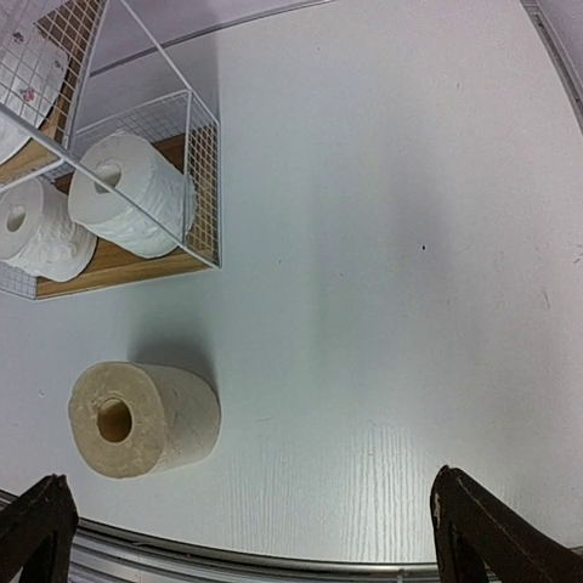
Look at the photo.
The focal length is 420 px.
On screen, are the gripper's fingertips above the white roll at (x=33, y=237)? nope
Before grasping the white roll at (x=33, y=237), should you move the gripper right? nope
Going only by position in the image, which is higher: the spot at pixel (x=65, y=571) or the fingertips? the fingertips
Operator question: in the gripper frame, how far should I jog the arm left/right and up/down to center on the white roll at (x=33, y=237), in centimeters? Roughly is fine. 25 cm left, 5 cm down
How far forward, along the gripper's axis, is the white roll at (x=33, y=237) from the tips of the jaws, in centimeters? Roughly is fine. ~36 cm
